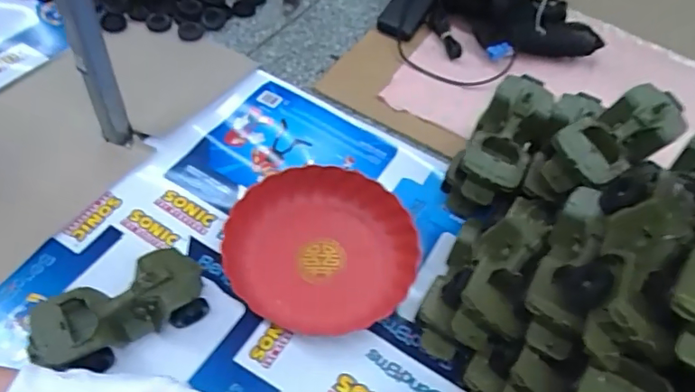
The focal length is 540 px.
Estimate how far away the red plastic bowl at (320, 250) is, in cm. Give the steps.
Edge pixels: (220, 249), (420, 249)
Actual span ≈ 26.0 cm
Apparent span = 420 - 220 = 200 px
Distance from the camera = focal length · actual span / apparent span = 540 · 26.0 / 200 = 70.2 cm
